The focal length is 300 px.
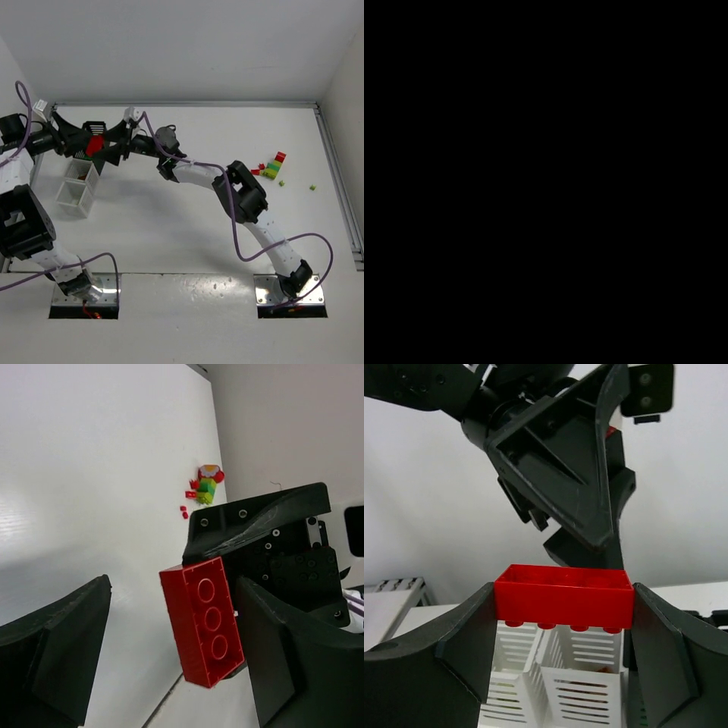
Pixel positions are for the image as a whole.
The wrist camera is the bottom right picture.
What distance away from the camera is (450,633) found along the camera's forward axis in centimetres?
9.1

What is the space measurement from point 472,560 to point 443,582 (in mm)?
91

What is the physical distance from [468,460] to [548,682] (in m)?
0.378

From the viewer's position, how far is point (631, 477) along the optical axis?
25.0 cm

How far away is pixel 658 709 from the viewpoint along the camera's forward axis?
0.099 m

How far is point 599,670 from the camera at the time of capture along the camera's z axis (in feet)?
1.226

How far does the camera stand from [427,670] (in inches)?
2.85

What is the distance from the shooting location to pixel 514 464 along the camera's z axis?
0.530 ft

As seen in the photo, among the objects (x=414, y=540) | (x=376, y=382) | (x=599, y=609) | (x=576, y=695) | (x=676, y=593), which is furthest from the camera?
(x=414, y=540)

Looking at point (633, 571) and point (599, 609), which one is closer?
point (599, 609)

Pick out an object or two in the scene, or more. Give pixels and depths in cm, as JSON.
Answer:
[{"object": "white bins", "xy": [550, 687], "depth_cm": 28.7}]

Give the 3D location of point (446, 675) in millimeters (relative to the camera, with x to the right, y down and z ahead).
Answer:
(-27, 36, 84)

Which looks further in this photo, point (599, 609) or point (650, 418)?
point (650, 418)

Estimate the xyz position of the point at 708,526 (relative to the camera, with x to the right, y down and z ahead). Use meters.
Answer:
(0.308, -0.037, 0.541)

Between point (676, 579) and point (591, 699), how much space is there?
0.401 metres

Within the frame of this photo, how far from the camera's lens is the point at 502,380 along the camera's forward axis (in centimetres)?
22.1

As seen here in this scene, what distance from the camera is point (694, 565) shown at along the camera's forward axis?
585 millimetres

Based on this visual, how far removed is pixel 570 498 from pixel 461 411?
132 millimetres
